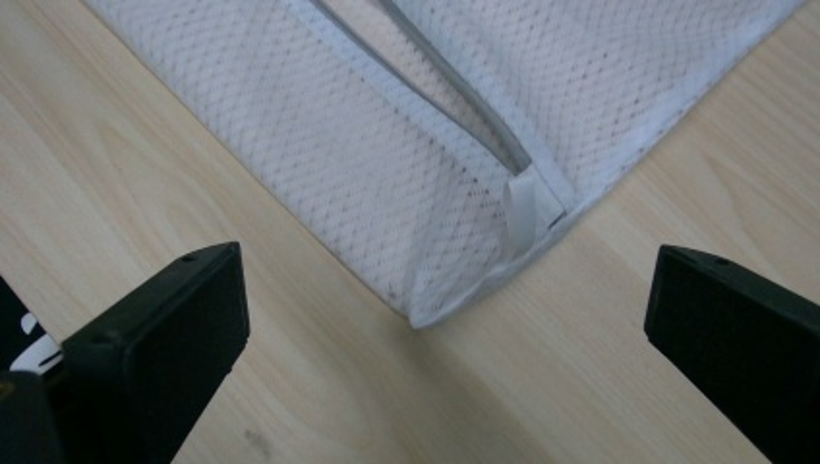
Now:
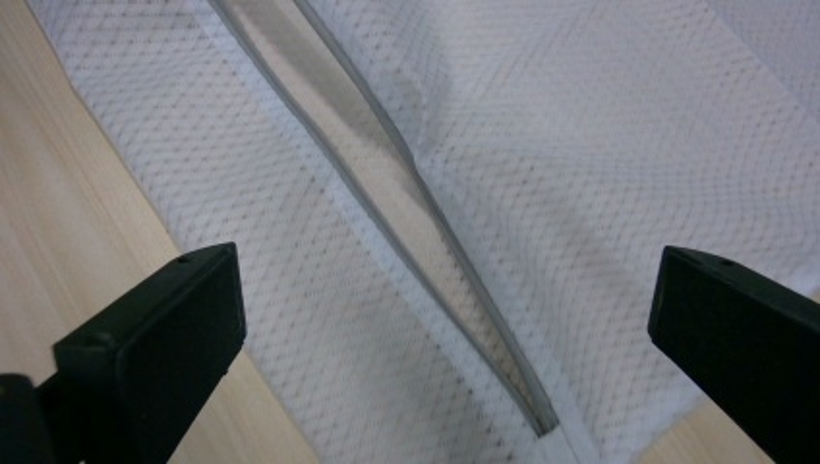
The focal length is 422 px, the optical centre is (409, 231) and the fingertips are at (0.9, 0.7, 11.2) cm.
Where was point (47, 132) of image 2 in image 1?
out of view
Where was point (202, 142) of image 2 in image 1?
out of view
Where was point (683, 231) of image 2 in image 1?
out of view
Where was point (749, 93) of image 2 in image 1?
out of view
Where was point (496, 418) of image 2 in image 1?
[468, 161]
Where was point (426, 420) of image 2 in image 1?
[406, 184]
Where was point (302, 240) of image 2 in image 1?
[265, 42]
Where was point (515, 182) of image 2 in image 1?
out of view
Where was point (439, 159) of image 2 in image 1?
out of view
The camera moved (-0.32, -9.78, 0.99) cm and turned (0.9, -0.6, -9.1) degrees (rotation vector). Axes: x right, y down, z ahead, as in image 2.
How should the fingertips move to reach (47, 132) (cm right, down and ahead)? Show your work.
Same point in image 1: out of view, so can't triangulate
Estimated depth: about 19.3 cm
Right of the camera: about -16.7 cm
Down from the camera: about -4.6 cm
From the fingertips = (right, down, depth) - fingertips = (-16.7, -4.6, 19.3) - (0.9, 0.7, 11.2) = (-17.6, -5.3, 8.1) cm
Between the fingers? no
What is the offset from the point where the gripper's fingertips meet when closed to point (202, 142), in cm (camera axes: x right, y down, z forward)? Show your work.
Same point in image 1: out of view, so can't triangulate
Estimated depth: about 19.7 cm
Right of the camera = (x - centre x) * depth / focal length = (202 - 409) * 19.7 / 422 = -9.7 cm
Down from the camera = (y - centre y) * depth / focal length = (142 - 231) * 19.7 / 422 = -4.2 cm
From the fingertips = (right, down, depth) - fingertips = (-9.7, -4.2, 19.7) - (0.9, 0.7, 11.2) = (-10.6, -4.9, 8.5) cm
Between the fingers? no
